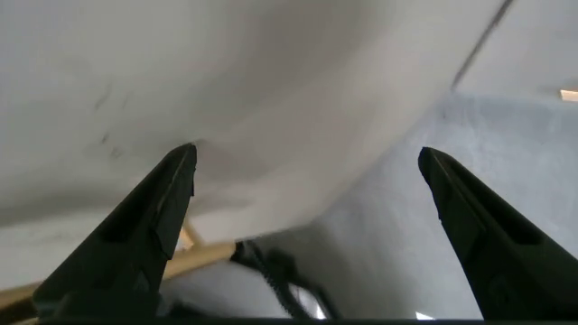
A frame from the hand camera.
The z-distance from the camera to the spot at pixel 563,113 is 62.4 cm.
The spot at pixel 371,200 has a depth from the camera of 69.1 cm.
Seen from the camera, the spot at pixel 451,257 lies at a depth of 62.9 cm.
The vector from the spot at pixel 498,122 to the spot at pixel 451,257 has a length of 31.2 cm.
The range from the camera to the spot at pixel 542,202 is 60.6 cm.
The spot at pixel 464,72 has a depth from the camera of 52.3 cm.
